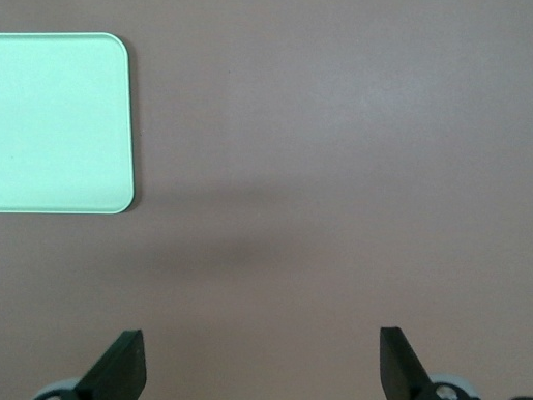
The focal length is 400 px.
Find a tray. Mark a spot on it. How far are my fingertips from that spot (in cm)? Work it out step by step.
Where the fingertips would meet: at (262, 334), depth ≈ 16.4 cm
Tray: at (43, 144), depth ≈ 60.5 cm
Forward = object depth - fingertip depth = 60.5 - 16.4 = 44.1 cm
Right of the fingertips ≈ -36.3 cm
Down from the fingertips ≈ -12.6 cm
Total distance = sqrt(forward^2 + right^2 + down^2) = sqrt(44.1^2 + (-36.3)^2 + (-12.6)^2) = 58.5 cm
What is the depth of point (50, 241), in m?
0.630
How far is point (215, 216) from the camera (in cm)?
61.6
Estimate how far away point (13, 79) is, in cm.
59.4
